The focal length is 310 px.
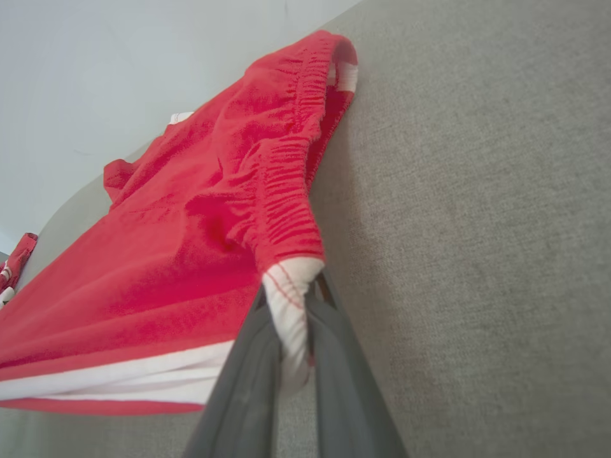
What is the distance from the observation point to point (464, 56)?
0.555 feet

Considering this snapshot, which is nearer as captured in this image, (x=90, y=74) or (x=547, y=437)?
(x=547, y=437)

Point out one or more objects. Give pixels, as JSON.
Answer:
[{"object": "garment", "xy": [174, 273]}]

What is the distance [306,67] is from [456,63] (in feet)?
0.265

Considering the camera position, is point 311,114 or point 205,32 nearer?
point 311,114

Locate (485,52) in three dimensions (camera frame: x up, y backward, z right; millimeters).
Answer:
(90, -163, 92)

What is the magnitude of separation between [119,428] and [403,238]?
202mm

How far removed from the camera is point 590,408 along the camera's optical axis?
0.079 metres

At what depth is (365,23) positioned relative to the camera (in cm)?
25.2

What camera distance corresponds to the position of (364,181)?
0.528 ft

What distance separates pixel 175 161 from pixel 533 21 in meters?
0.248

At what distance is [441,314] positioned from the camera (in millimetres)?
112

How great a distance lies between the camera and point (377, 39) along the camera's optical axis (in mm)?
227

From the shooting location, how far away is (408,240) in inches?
5.22

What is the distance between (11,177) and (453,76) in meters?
0.988

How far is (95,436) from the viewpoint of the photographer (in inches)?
7.42

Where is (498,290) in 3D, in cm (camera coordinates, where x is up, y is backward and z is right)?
(-2.1, -10.6, 6.7)

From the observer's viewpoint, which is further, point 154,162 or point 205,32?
point 205,32
